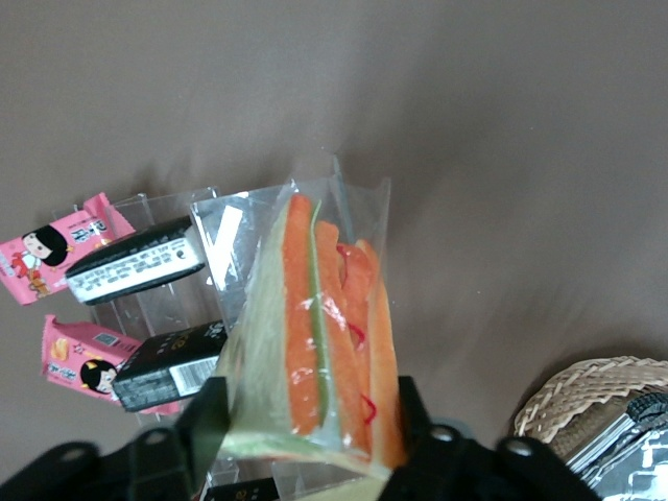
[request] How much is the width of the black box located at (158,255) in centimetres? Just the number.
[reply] 3.1
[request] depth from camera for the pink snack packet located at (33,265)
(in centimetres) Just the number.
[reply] 30.1
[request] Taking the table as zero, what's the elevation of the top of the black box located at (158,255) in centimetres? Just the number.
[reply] 14.6
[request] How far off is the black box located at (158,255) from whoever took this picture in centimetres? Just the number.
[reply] 21.8
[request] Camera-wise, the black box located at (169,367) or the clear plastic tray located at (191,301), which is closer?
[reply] black box
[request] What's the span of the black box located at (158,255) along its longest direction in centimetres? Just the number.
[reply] 7.8
